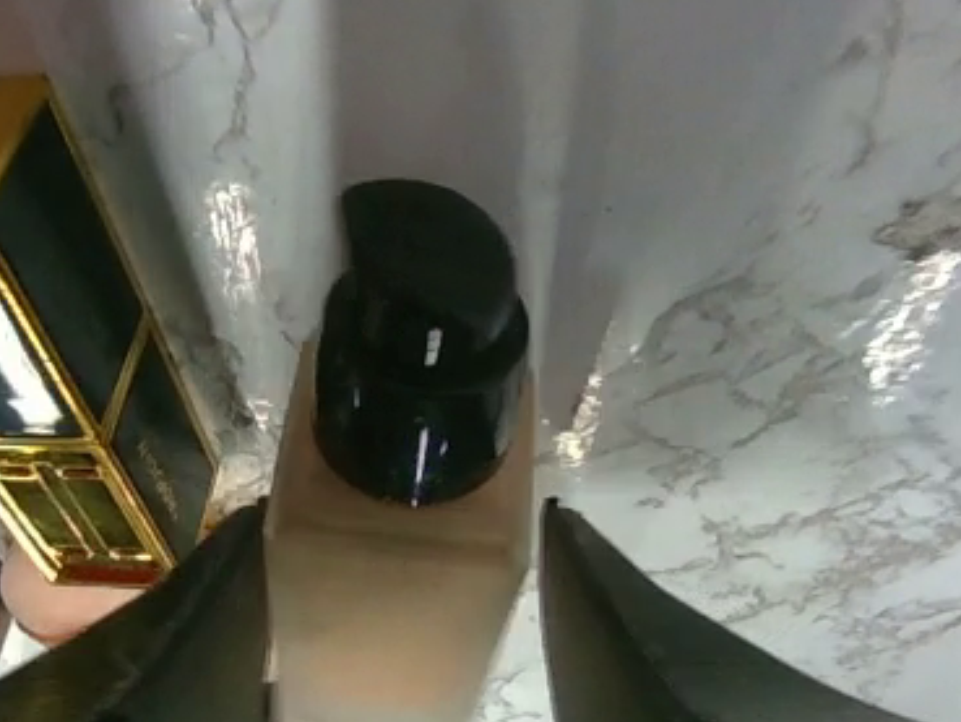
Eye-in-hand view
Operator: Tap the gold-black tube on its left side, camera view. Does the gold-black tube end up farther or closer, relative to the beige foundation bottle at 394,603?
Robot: closer
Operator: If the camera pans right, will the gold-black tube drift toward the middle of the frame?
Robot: no
